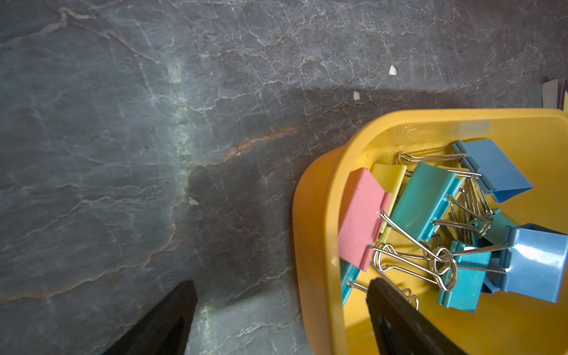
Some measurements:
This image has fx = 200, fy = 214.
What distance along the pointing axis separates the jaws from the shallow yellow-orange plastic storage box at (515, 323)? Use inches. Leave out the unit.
1.3
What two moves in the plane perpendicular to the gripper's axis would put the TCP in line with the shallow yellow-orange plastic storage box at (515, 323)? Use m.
right by 0.195, then down by 0.090
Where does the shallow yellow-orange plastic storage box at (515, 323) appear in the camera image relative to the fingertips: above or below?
Below.
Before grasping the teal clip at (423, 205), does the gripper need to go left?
No.
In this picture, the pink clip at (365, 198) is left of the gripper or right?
right
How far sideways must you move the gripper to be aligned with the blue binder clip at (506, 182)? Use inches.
right by 7.0
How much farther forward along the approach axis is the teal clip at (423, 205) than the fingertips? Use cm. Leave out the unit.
5.5
